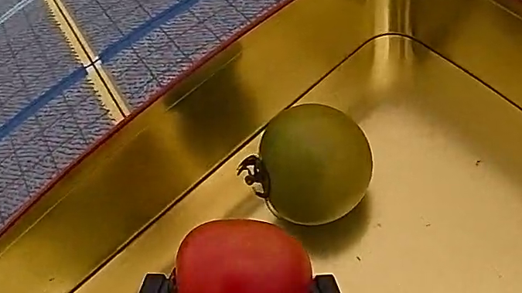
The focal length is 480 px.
- In the displayed image, does the red tomato at (x=243, y=281) lie down or up relative to the green tomato at (x=316, y=164)? Return JSON.
- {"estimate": "down"}
- width of the green tomato at (x=316, y=164) less than 2.1 inches? Return JSON.
- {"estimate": true}
